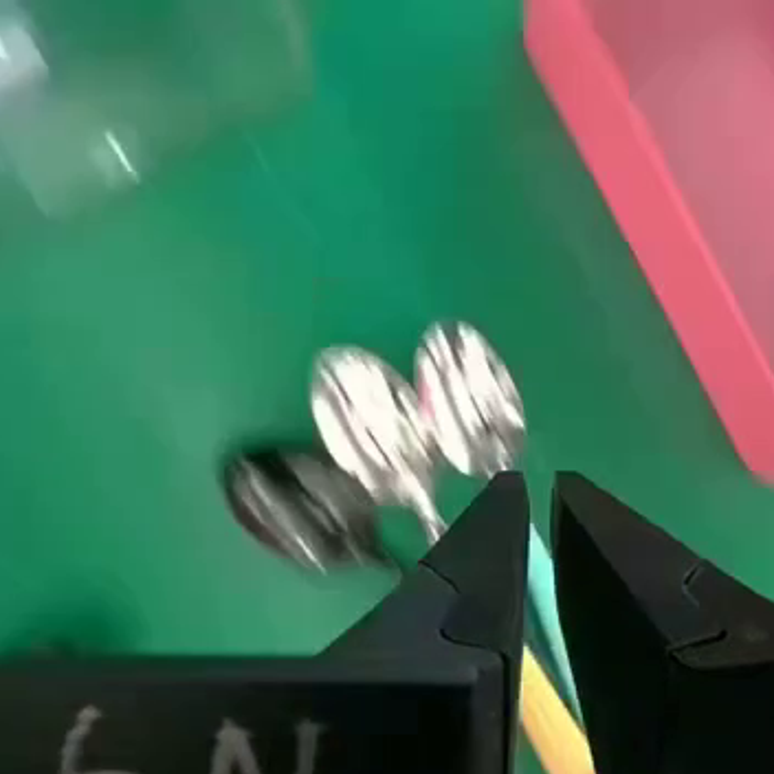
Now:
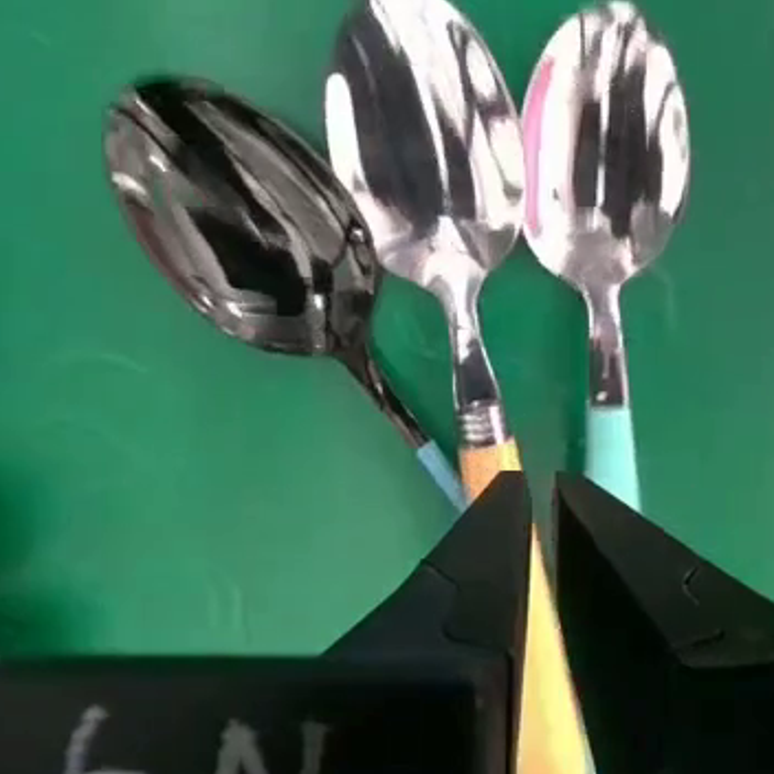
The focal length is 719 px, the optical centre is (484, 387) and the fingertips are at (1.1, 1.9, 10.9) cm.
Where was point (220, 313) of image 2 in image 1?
[297, 551]
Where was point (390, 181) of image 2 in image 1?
[361, 441]
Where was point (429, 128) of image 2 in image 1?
[372, 407]
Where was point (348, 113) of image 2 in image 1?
[329, 412]
